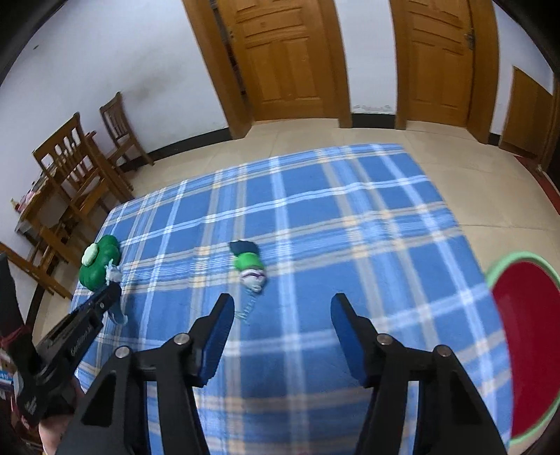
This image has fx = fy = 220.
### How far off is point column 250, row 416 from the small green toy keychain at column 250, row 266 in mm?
around 122 mm

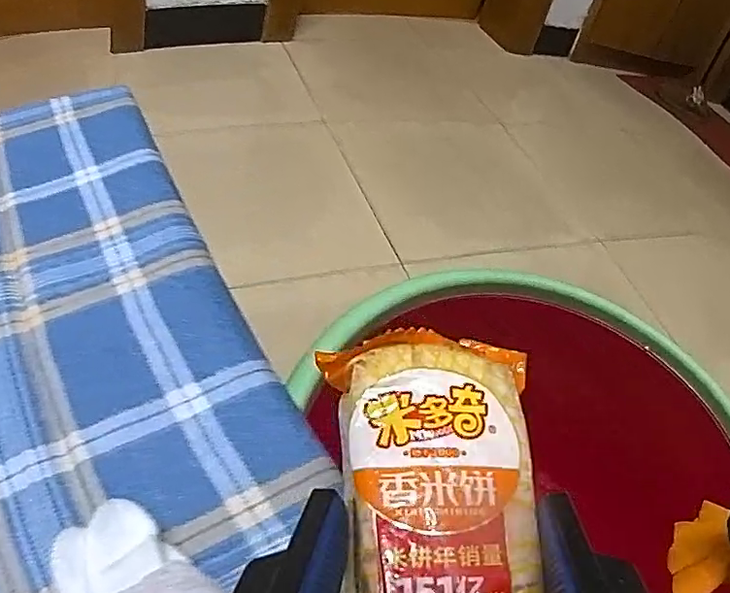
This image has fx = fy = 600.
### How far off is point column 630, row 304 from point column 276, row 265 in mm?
around 725 mm

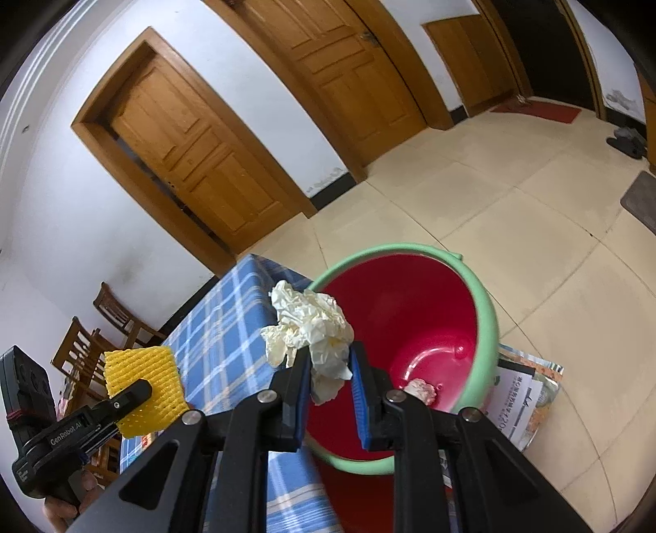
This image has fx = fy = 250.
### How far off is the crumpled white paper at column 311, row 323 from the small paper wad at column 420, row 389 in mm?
around 328 mm

